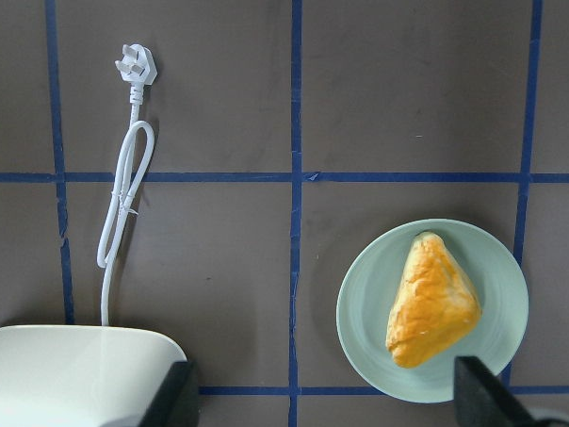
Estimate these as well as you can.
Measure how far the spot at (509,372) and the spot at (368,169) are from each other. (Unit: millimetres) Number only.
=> 278
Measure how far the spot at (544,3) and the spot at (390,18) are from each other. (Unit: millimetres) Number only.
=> 150
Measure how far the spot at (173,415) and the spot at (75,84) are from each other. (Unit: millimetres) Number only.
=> 413
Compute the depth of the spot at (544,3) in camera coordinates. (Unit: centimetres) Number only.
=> 42.0
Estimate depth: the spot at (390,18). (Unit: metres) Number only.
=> 0.425
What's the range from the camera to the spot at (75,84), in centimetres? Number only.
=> 44.2
